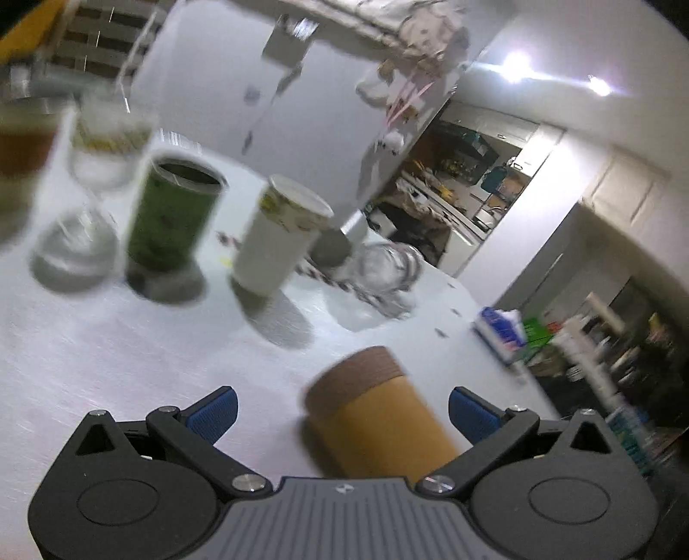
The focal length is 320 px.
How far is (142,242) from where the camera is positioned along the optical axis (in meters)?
0.22

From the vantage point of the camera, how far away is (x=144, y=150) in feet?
0.65

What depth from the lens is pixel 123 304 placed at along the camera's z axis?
194 millimetres

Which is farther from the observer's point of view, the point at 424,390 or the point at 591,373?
the point at 591,373

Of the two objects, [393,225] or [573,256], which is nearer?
[393,225]

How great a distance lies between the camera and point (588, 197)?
4.506 ft

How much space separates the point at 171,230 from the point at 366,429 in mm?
205

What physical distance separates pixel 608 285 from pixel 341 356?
2.19m

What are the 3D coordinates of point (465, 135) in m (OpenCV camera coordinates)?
(1.180, -1.729, 2.597)

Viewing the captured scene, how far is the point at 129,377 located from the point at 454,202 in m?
3.25

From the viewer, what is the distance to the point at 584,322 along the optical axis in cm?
140.4

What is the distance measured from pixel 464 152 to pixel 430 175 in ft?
1.67

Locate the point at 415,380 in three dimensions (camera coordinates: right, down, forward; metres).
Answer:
(0.082, 0.074, 0.354)

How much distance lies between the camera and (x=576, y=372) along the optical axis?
136.4cm

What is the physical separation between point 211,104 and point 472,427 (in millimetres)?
1275

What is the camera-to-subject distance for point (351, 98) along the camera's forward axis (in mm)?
1032

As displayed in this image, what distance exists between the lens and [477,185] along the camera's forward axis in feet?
9.28

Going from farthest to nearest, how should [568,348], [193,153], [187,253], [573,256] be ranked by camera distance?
1. [573,256]
2. [568,348]
3. [193,153]
4. [187,253]

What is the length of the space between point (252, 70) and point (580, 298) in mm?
2302

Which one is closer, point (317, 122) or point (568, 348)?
point (317, 122)

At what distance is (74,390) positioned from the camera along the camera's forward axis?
0.13 meters

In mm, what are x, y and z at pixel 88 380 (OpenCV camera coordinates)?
(-146, 37, 139)

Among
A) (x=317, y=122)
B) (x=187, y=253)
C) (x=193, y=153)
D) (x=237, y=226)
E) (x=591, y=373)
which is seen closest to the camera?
(x=187, y=253)
